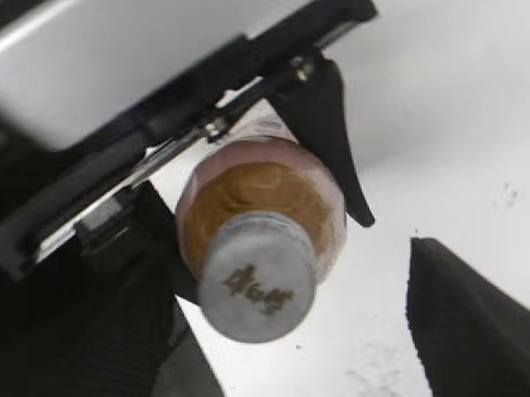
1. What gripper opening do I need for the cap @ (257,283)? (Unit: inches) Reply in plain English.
My estimate is 1.1 inches.
